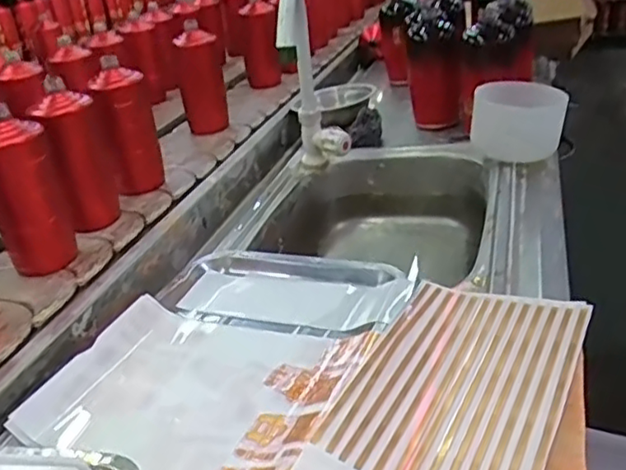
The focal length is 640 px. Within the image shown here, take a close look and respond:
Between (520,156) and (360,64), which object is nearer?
(520,156)

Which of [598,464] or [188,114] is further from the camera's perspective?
[188,114]

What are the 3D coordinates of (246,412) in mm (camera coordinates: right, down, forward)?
(-55, 148, 527)

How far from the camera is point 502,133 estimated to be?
101.2cm

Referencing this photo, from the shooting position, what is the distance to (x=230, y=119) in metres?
1.262

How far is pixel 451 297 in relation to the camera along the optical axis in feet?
2.074

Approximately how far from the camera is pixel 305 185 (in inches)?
40.70

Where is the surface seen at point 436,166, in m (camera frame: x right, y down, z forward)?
(0.198, -0.110, 1.018)

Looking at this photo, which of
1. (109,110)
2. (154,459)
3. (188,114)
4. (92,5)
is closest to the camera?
(154,459)

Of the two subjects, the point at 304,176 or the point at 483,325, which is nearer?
the point at 483,325

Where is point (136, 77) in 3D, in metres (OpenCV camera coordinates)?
(-0.257, -0.228, 0.921)

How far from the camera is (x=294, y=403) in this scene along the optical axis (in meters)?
0.525

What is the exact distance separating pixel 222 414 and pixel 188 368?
0.266 feet

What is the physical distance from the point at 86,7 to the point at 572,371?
2346mm

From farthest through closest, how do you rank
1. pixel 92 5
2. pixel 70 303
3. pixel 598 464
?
pixel 92 5 > pixel 598 464 > pixel 70 303

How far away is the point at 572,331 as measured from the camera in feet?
1.819

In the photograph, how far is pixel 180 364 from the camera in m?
0.599

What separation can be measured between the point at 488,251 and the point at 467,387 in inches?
8.70

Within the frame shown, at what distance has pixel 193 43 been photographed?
3.909 ft

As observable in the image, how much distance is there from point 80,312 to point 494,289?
42.6cm

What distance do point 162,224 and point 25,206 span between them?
16.8 centimetres

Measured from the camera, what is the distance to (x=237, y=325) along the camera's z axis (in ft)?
2.129

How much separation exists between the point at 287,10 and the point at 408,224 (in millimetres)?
407
